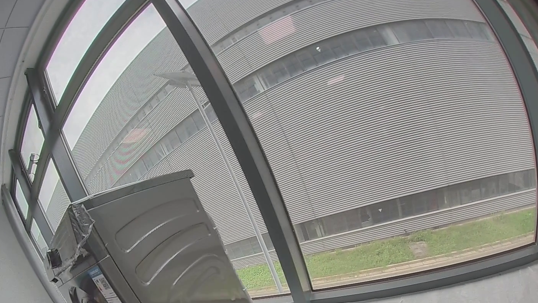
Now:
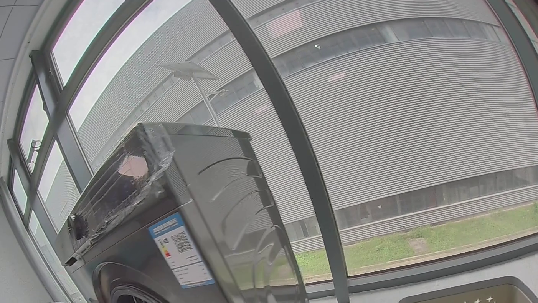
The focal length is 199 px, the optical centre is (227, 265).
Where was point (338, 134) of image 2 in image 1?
[296, 154]
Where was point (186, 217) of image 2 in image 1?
[103, 269]
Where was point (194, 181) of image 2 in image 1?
[111, 240]
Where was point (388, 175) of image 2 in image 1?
[348, 192]
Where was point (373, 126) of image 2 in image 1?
[331, 144]
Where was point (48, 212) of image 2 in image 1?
[47, 220]
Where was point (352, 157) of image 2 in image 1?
[310, 176]
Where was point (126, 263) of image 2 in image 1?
[84, 289]
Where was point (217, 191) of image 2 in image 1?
[135, 241]
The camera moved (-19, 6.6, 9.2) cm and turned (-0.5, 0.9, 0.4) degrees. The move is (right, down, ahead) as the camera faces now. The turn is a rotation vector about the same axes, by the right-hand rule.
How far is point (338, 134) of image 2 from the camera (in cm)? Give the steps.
Same point in image 1: (296, 154)
Lens distortion: too large to triangulate
Estimated depth ≈ 68.8 cm
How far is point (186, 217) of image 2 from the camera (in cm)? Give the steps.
Same point in image 1: (103, 269)
Lens distortion: too large to triangulate
Estimated depth ≈ 24.7 cm
